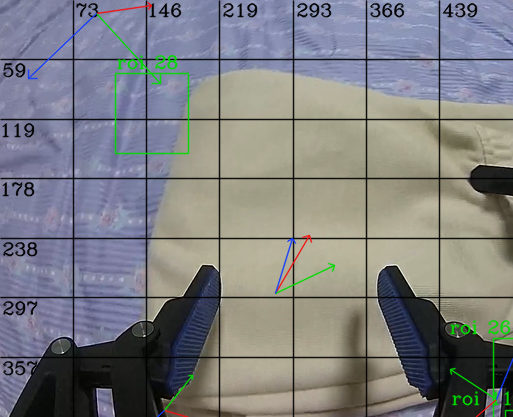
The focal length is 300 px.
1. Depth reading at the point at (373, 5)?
375 millimetres
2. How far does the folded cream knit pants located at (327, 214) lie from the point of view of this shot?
174 millimetres
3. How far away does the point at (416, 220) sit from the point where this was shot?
167 millimetres
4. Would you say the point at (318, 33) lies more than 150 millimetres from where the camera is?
Yep
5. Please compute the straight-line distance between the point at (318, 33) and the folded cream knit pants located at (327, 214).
273 millimetres
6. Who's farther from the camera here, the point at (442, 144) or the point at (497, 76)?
The point at (497, 76)
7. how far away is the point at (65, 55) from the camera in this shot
377 millimetres
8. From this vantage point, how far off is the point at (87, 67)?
341 millimetres
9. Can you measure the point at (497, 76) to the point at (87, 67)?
577 millimetres
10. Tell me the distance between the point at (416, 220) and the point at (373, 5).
402 millimetres
